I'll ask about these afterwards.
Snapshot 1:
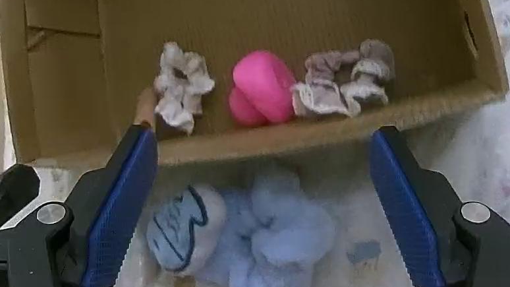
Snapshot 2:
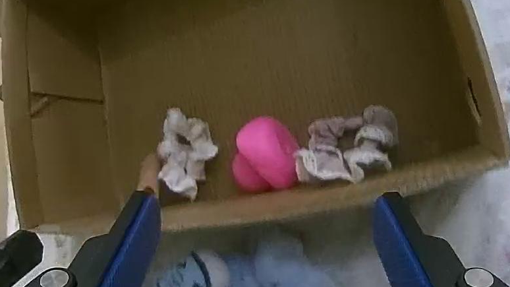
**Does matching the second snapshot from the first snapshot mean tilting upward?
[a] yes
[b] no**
a

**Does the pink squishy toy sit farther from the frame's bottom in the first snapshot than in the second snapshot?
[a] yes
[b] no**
a

